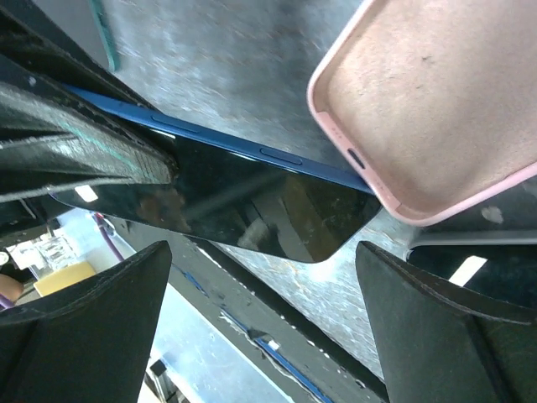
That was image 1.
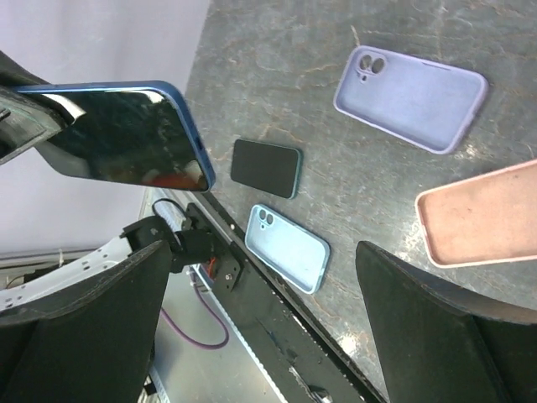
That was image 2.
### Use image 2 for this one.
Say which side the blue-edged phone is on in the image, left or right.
left

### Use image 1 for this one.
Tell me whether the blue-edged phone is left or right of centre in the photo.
left

